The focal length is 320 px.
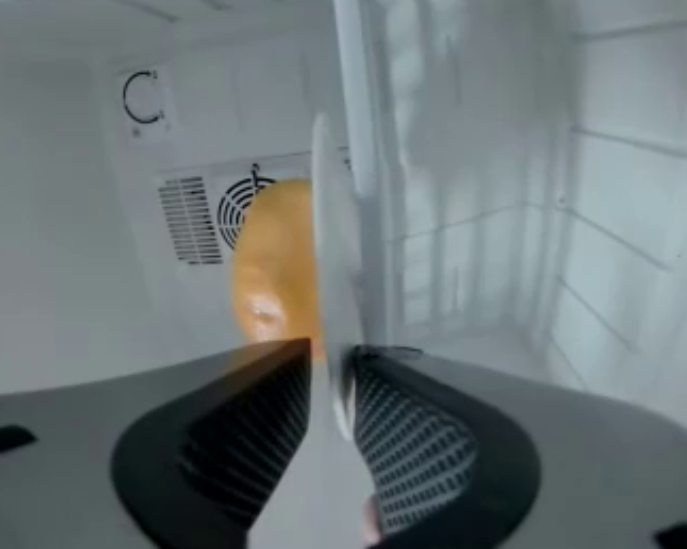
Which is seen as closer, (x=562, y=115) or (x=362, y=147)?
(x=362, y=147)

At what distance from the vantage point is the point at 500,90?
8.45 inches

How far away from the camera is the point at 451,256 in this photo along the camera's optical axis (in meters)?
0.296

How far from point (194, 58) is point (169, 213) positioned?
144 millimetres

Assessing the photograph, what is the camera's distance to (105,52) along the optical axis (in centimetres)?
17.9

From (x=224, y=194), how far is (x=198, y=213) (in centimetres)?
3.4

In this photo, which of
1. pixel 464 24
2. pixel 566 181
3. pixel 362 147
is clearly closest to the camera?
pixel 362 147

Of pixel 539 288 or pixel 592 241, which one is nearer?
pixel 592 241

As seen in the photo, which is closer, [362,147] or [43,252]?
[362,147]

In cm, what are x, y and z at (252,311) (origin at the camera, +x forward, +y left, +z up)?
(14.5, 4.1, -1.8)

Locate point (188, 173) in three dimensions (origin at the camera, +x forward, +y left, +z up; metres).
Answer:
(0.252, 0.137, 0.083)

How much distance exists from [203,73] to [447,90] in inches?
7.87

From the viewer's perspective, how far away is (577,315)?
0.772ft

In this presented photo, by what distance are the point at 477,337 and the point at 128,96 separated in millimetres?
412

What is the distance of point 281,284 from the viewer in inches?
5.53

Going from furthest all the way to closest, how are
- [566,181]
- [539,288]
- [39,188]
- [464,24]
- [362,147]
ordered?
[539,288] → [566,181] → [464,24] → [39,188] → [362,147]

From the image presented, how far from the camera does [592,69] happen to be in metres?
0.149

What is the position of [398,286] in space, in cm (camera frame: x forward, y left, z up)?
(31.3, -5.3, -1.2)

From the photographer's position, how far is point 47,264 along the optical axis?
0.181 m

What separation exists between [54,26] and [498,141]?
1.099 feet

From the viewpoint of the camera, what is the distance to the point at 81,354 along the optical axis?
0.214 metres

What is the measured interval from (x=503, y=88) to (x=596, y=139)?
0.087m

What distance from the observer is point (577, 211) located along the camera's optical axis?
211 mm
